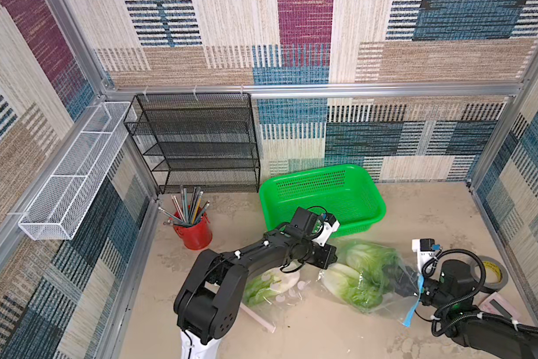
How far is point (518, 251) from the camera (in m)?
1.027
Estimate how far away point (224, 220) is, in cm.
114.7
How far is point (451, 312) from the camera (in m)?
0.715
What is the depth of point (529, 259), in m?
0.983
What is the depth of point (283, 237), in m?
0.763
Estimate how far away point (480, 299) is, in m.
0.943
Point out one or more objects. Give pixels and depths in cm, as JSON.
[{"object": "coloured pencils bundle", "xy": [194, 212], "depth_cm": 102.4}, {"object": "red pencil cup", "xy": [197, 236], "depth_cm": 106.0}]
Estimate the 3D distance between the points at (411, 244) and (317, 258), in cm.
23.9
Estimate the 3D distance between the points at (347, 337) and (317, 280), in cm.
16.8
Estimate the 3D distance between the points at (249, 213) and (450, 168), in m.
0.745
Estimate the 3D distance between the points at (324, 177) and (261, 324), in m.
0.552
